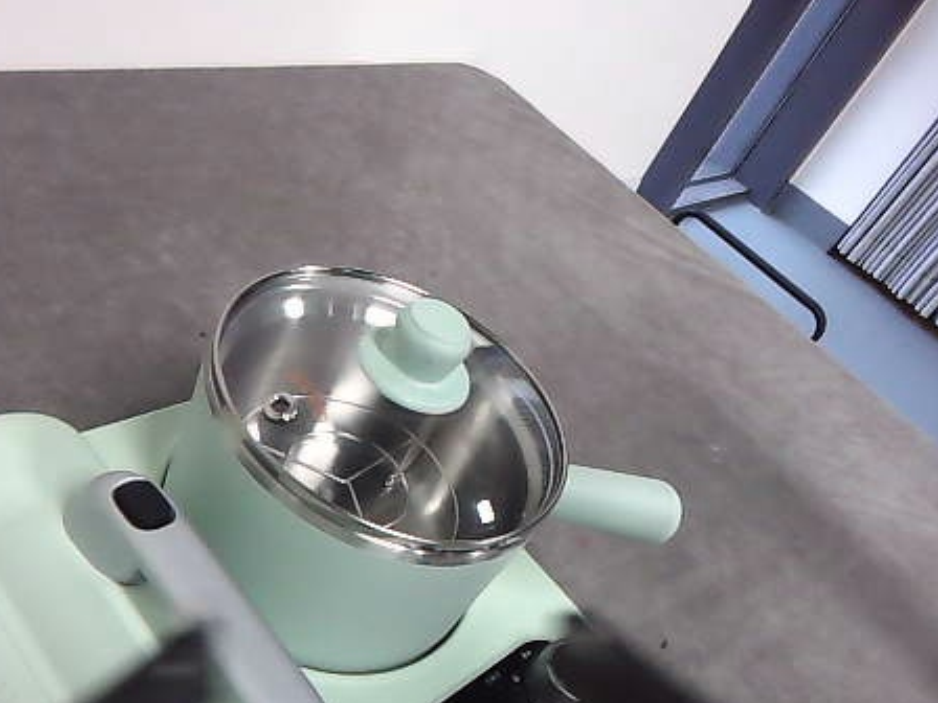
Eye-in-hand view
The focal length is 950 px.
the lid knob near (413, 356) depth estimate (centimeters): 36.6
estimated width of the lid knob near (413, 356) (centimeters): 4.3
